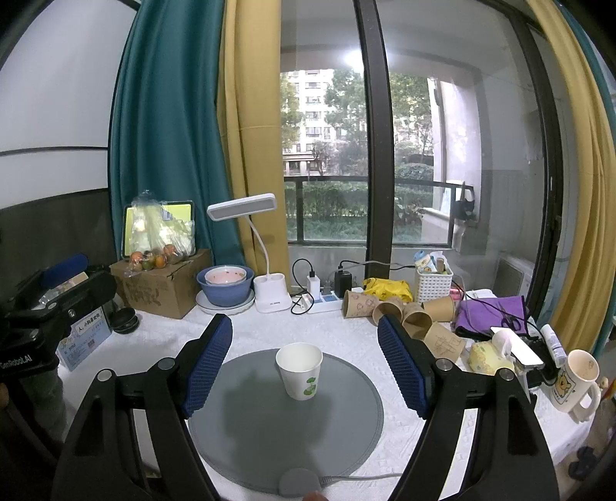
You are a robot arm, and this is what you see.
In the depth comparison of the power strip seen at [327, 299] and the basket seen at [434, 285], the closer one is the basket.
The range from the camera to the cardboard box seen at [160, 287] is 0.53 metres.
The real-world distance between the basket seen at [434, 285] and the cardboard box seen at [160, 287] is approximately 0.71 metres.
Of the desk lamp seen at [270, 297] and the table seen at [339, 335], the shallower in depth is the table.
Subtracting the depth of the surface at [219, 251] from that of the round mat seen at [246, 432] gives -0.44 metres.
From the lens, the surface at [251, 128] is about 0.53 metres away.
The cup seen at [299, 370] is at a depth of 0.32 metres.
